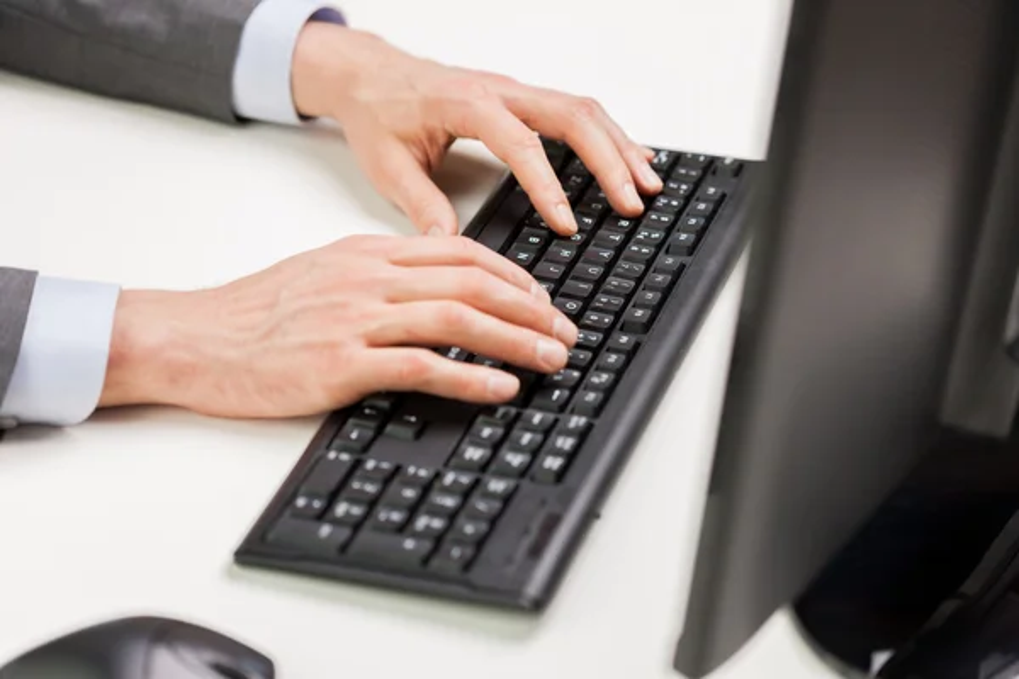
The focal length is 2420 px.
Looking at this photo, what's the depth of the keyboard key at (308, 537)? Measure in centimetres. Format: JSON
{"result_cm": 113.9}

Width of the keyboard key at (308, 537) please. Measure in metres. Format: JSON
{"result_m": 0.014}

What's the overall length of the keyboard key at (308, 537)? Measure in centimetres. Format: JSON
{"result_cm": 3.7}

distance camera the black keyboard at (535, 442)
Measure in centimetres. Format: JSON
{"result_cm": 118.0}

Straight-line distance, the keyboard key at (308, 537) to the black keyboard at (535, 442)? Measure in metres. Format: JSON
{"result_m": 0.123}

